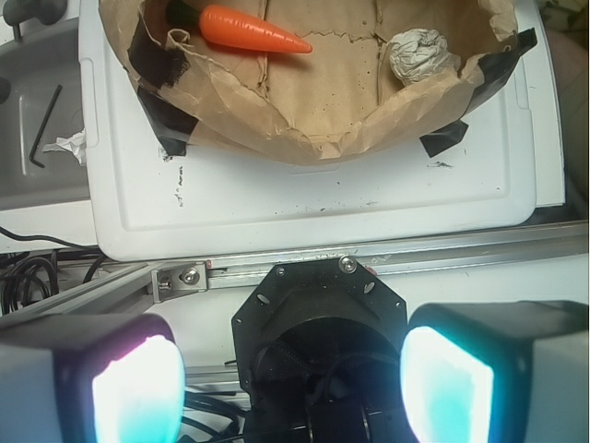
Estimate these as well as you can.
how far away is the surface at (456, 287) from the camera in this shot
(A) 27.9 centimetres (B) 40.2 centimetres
A

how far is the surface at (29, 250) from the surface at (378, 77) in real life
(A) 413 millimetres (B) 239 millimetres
A

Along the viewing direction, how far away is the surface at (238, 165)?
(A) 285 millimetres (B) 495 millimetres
A

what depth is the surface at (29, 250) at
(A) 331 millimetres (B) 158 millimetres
A

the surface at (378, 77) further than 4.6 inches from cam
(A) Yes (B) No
A

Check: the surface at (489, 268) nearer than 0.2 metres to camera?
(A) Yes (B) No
B

